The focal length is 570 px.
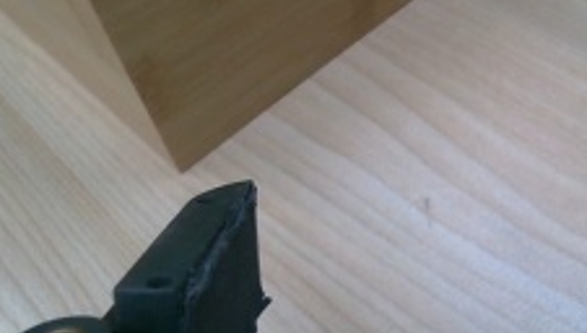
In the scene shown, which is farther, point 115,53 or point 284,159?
point 284,159

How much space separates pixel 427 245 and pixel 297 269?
0.037 meters

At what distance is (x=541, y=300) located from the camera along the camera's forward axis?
142 mm

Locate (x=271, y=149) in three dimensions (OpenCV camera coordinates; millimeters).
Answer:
(-6, -5, 182)

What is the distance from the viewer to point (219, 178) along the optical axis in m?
0.179

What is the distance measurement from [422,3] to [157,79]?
4.36 inches

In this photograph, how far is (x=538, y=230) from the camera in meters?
0.153

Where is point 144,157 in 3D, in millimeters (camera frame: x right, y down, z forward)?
(-46, -3, 187)

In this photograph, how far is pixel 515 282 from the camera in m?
0.146

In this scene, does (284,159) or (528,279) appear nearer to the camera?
(528,279)

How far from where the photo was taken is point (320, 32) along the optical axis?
189 mm

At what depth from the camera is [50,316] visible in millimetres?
160

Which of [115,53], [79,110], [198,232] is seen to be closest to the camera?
[198,232]

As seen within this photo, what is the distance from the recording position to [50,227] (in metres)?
0.176

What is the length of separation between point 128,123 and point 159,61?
0.154 ft

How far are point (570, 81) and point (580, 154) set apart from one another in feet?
0.101

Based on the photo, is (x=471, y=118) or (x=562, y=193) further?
(x=471, y=118)

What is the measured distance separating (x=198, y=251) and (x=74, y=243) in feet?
0.357

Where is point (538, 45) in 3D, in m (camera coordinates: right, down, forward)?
(0.089, -0.044, 0.194)

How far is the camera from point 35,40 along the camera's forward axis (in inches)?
8.64

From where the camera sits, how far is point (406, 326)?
14.4 centimetres

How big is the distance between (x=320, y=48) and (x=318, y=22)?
1.2 centimetres

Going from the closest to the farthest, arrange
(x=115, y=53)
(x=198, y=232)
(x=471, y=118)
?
(x=198, y=232)
(x=115, y=53)
(x=471, y=118)
